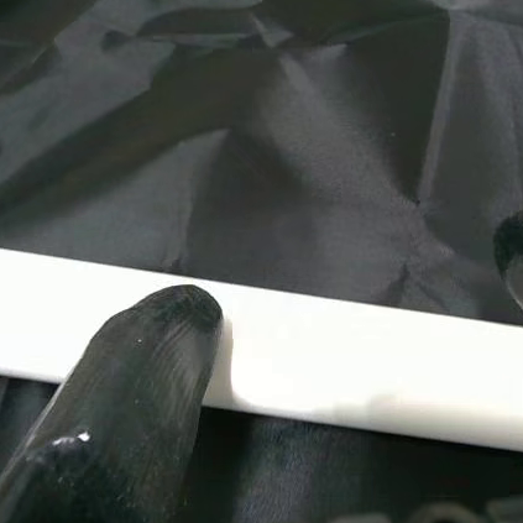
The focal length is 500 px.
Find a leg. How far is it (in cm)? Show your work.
Pixel: (324, 370)
Edge pixels: (254, 412), (272, 291)
Size in the image = √((272 - 254)² + (412 - 291)²) = 122 px
Physical size ≈ 2.7 cm
Depth = focal length × physical size / size in the image = 500 × 2.7 / 122 = 11.1 cm
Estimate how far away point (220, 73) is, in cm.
18.8
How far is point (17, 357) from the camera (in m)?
0.114
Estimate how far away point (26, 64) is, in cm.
18.4
